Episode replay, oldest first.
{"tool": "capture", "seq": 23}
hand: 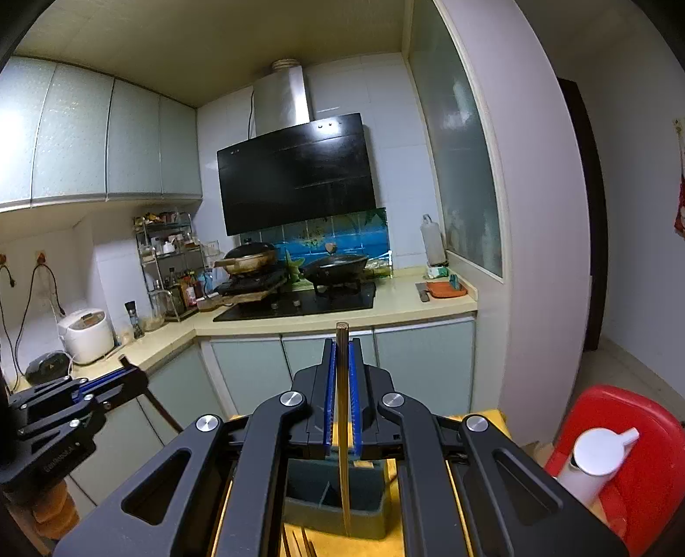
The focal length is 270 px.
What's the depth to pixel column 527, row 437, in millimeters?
Approximately 677 millimetres.
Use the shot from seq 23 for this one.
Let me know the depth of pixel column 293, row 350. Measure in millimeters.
Approximately 1023 millimetres.
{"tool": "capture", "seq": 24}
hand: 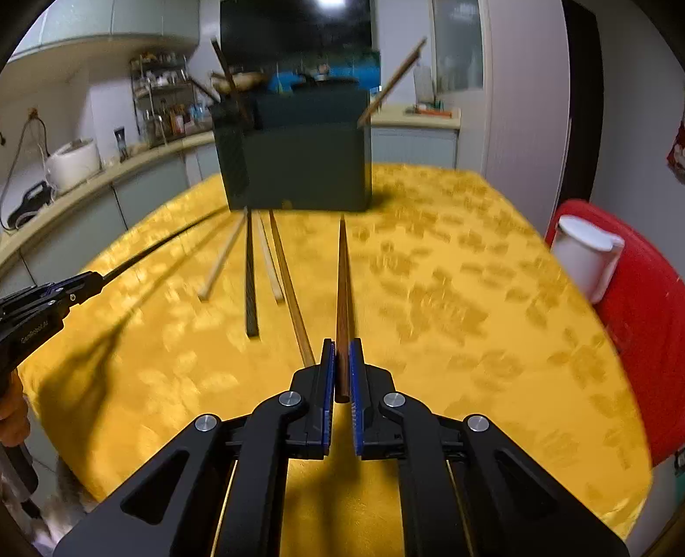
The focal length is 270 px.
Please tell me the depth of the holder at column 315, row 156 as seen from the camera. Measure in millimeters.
Approximately 297 millimetres.
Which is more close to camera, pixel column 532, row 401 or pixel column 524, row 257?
Pixel column 532, row 401.
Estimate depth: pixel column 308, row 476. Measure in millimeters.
Approximately 101 millimetres.
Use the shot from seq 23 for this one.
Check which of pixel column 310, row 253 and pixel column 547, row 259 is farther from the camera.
Pixel column 310, row 253.
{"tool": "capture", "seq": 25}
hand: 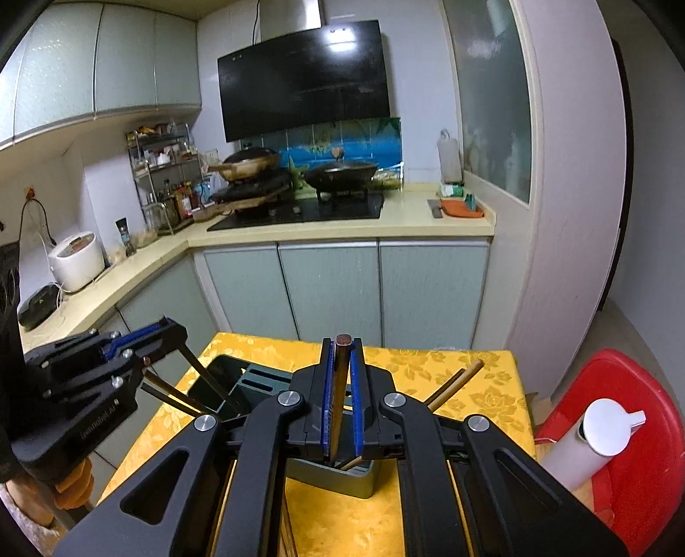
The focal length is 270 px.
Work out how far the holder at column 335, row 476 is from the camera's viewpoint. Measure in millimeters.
Approximately 221 millimetres.
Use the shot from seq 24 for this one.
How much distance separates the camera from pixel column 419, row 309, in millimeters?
Approximately 191 millimetres.
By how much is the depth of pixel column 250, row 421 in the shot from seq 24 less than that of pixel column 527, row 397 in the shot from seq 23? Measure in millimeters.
584 millimetres.
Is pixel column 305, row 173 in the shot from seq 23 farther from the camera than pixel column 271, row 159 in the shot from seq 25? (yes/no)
Yes.
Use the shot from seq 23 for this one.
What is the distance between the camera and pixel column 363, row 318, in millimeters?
Approximately 947 millimetres.
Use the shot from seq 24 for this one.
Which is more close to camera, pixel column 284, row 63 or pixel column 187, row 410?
Pixel column 187, row 410.
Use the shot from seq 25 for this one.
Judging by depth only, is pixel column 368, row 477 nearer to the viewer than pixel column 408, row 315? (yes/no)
Yes.
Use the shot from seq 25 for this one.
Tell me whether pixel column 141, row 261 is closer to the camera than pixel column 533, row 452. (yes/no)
No.
